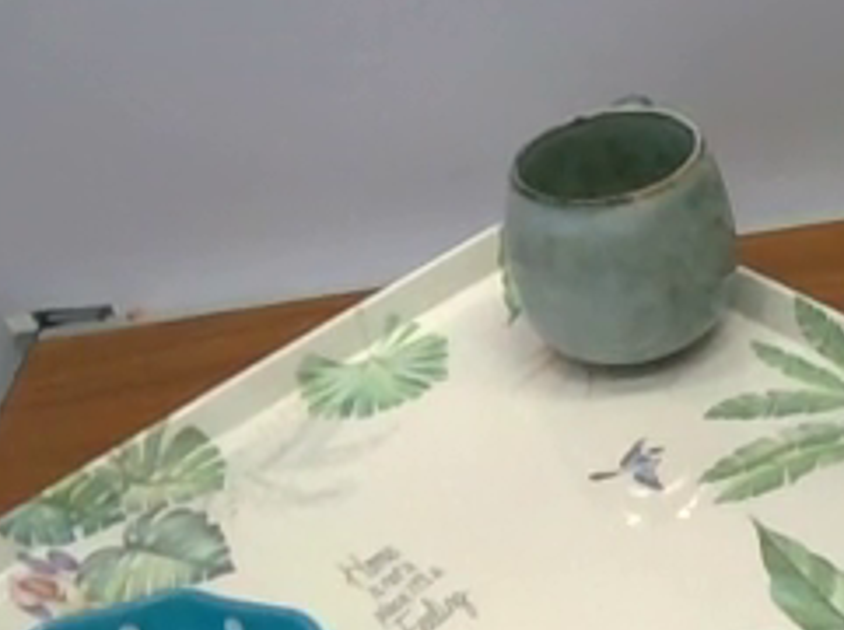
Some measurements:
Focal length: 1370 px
**Suppose two grippers wait at opposite side edges of the image. Which one, left or right, has the longer reach to the leaf-printed white tray near [625, 561]?**
left

**Which side of the frame, right or left, holds the leaf-printed white tray near [625, 561]?**
right

